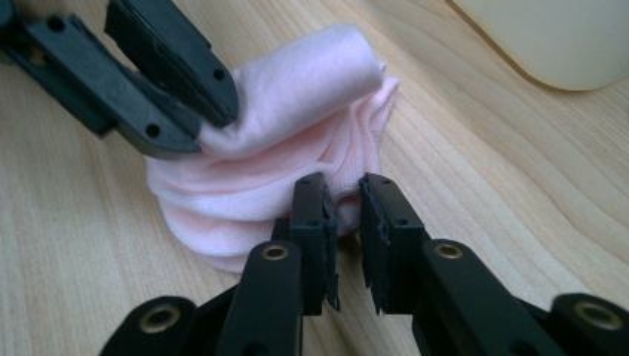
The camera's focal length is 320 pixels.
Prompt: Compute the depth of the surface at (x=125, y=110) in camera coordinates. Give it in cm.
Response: about 7.2 centimeters

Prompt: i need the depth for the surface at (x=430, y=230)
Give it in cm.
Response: about 11.4 centimeters

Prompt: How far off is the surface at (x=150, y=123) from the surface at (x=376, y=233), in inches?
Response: about 2.3 inches

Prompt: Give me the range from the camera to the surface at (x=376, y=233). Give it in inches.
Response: about 2.8 inches

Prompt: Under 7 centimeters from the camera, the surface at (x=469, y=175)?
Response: no

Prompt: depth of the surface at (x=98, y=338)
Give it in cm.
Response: about 9.5 centimeters

